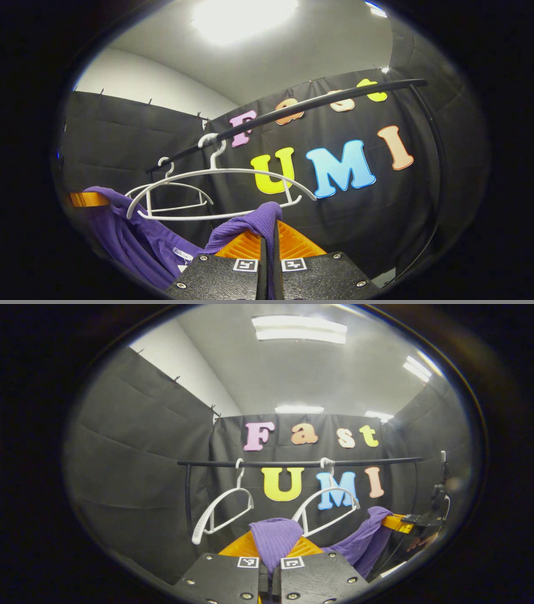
How far off is the rail at (295, 109) from whoever took this picture? Tell me briefly. -> Around 21.6 cm.
please estimate depth for pixel (364, 193)
Tell me briefly. -> About 61.1 cm.
What's the depth of pixel (345, 189) in this frame? Tell me briefly. -> That's 67.0 cm.
Does pixel (251, 224) appear deeper in the image than pixel (353, 155)? (yes/no) -> no
Estimate the camera's range to pixel (194, 135). Tell me briefly. -> 129.3 cm.
I want the one farther from the camera, pixel (176, 112) or pixel (365, 116). Tell me briefly. -> I think pixel (176, 112).
How far is pixel (353, 155) away from the rail at (295, 109)? Tell me briefly. -> 66.9 cm or so.
